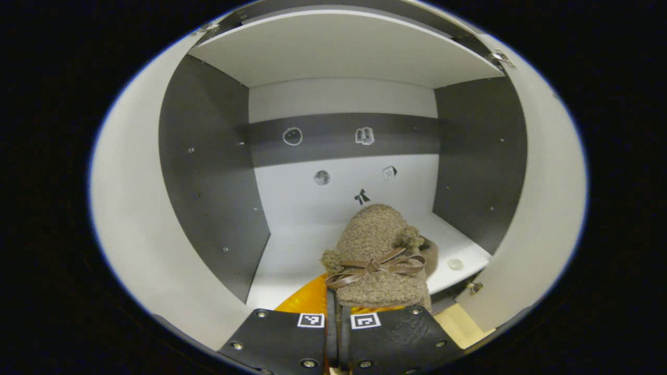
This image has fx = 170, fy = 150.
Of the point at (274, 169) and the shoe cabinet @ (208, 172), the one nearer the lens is the shoe cabinet @ (208, 172).
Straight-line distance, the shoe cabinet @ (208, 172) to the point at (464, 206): 0.561 m.
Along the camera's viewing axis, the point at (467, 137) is 0.294 m out.
